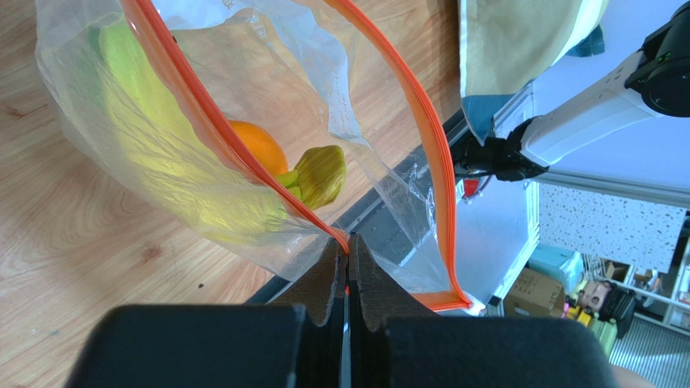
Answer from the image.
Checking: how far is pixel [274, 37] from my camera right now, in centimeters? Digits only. 34.8
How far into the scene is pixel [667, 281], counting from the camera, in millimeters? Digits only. 3605
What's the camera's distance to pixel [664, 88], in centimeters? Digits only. 32.0
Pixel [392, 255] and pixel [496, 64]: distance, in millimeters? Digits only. 328
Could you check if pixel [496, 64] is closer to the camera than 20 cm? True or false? false
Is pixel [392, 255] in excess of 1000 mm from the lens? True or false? false
